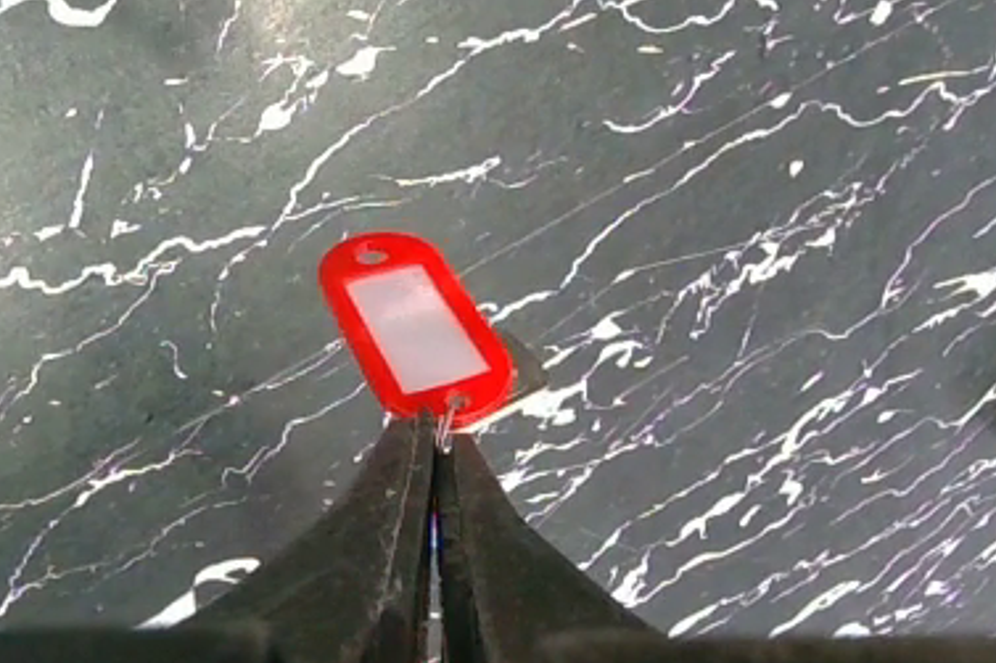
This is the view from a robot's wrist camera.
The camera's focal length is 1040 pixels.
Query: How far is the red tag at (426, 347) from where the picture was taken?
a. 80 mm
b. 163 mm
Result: b
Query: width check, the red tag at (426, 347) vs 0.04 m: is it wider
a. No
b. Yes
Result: a
